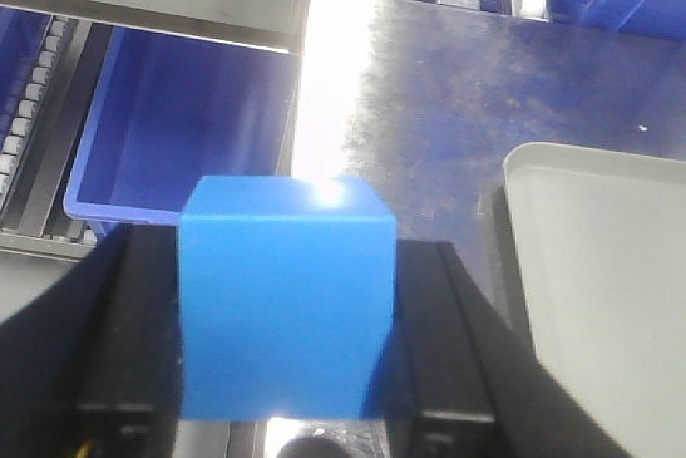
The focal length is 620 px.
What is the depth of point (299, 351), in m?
0.097
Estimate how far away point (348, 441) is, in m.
0.296
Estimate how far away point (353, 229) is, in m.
0.092
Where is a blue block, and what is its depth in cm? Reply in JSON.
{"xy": [286, 259], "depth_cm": 9.2}
